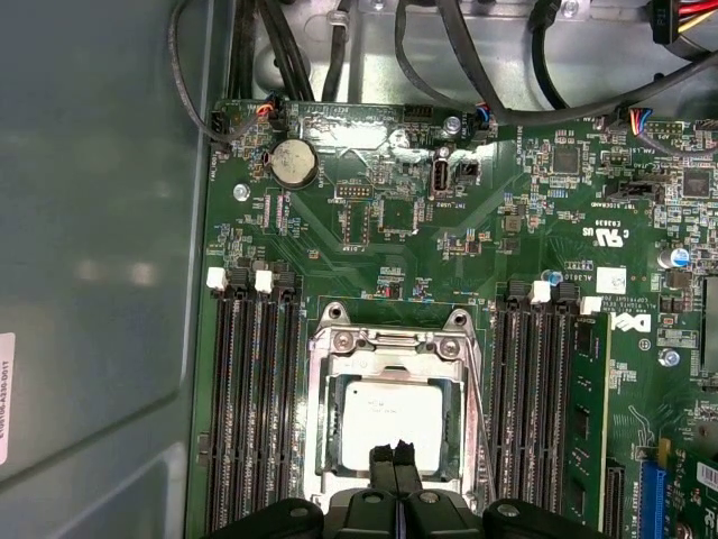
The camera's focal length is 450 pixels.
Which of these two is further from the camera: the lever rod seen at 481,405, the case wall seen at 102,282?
lever rod
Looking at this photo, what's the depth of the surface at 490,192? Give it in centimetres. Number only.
20
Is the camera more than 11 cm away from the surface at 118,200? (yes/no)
Yes
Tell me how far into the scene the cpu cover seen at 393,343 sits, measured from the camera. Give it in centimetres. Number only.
19
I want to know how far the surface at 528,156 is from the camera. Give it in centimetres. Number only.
20
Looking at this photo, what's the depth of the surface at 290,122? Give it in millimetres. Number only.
205
